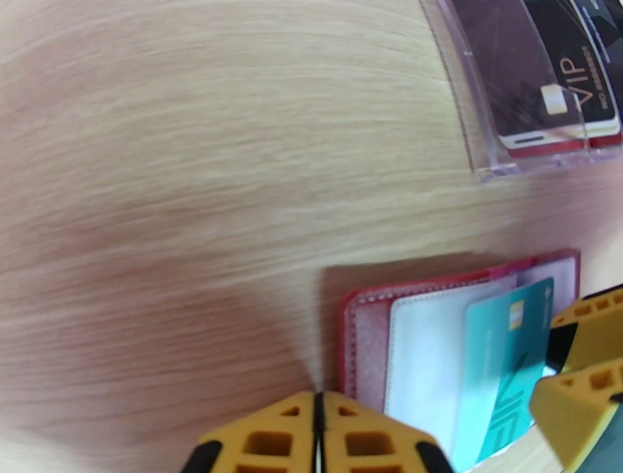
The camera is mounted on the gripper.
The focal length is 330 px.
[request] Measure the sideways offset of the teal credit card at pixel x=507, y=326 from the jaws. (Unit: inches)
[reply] 2.8 to the right
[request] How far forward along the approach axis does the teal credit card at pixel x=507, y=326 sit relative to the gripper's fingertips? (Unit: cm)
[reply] 1.9
